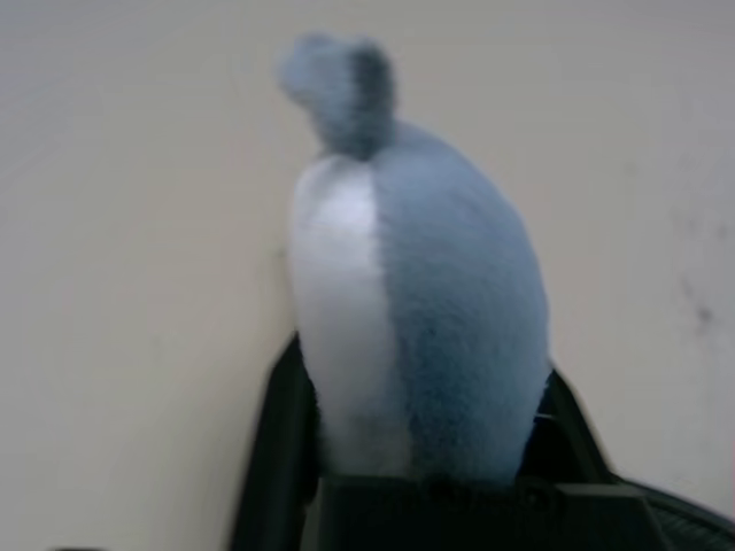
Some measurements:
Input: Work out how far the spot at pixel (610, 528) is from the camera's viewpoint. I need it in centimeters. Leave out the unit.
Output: 5.8
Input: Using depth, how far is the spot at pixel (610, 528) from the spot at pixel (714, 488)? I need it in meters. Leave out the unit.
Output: 0.128
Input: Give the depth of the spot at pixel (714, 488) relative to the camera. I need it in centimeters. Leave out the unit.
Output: 14.8
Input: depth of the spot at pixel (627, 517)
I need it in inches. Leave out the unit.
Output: 2.3
